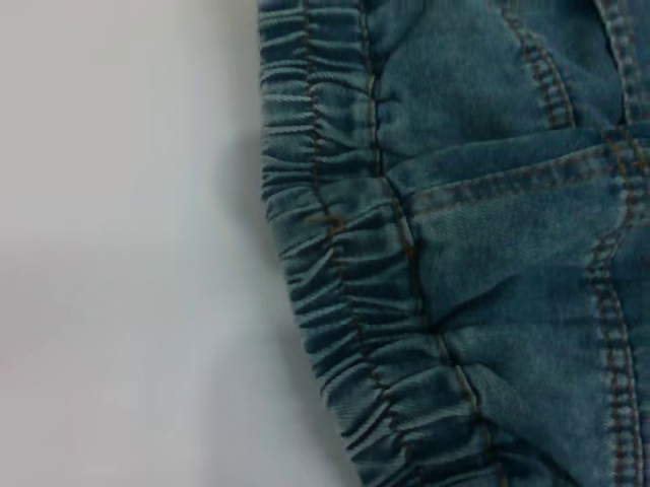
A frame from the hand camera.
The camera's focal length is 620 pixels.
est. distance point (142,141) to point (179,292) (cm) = 6
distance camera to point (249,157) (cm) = 24
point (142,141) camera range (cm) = 24
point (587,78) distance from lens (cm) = 24
